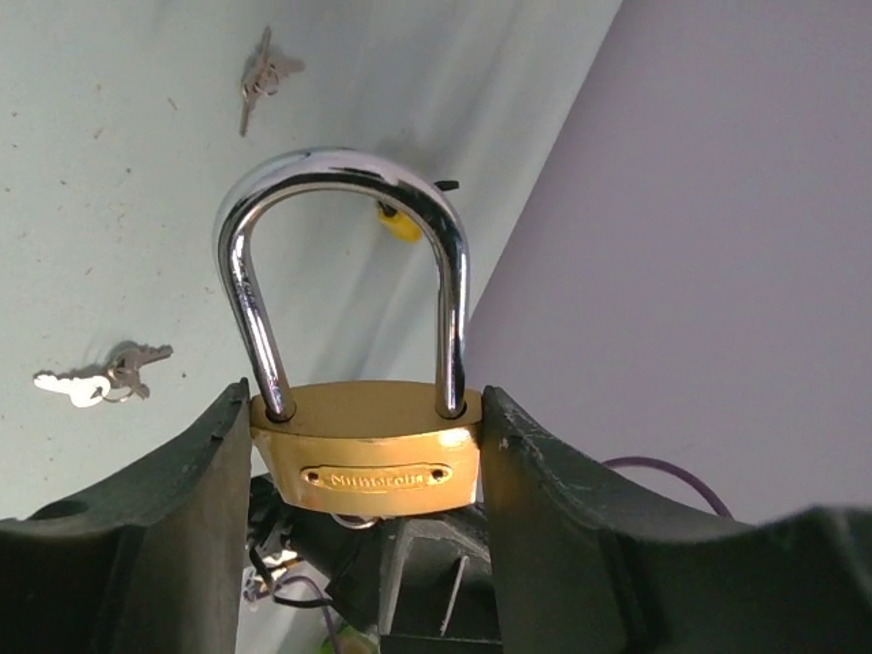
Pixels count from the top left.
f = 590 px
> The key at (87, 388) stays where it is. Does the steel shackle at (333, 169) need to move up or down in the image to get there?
down
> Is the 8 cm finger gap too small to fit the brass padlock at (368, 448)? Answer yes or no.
no
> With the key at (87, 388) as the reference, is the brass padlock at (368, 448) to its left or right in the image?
right
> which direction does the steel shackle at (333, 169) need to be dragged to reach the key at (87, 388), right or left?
left
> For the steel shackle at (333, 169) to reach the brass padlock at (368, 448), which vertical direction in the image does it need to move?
down
